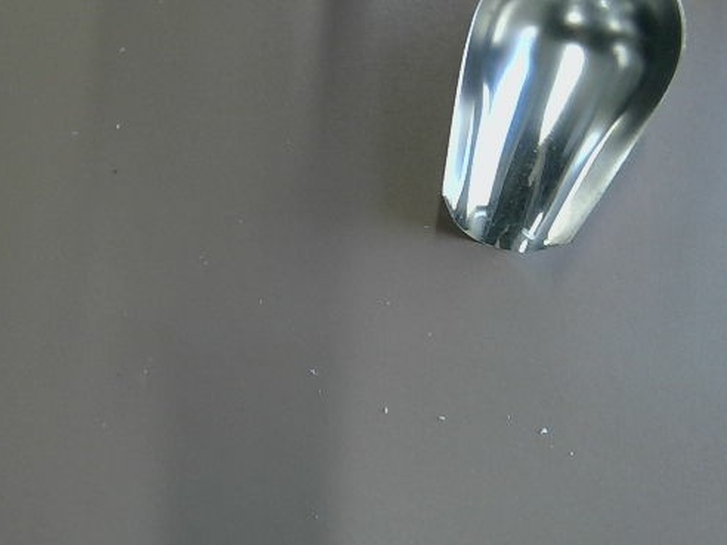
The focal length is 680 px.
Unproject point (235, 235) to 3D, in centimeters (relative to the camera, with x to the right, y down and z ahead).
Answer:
(-6.9, -2.0, 36.6)

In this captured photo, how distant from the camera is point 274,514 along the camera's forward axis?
0.358 m

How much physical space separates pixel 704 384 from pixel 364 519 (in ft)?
0.620

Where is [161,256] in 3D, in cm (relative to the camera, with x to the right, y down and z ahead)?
(-10.9, -0.9, 36.6)

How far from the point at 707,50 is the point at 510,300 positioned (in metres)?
0.166

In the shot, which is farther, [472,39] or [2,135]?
[2,135]

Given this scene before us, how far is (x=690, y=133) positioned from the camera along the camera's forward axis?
14.24 inches

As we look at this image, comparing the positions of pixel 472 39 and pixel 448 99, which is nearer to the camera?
pixel 472 39

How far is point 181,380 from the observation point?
0.363 metres

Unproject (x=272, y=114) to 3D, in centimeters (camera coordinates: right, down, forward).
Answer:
(-4.9, -8.6, 36.8)

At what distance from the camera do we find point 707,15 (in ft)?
1.197

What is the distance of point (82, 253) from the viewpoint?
368mm

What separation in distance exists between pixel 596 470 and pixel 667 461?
0.119 feet

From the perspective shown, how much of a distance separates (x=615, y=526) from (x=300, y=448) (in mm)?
167

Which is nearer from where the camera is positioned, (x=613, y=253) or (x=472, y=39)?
(x=472, y=39)

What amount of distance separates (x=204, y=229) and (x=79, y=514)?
16.8 centimetres

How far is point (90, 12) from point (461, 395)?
29.1 cm

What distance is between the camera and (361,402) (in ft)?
1.181

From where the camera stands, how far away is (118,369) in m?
0.364

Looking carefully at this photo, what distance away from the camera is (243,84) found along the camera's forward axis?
37.0cm

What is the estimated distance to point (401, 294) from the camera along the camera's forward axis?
362 mm
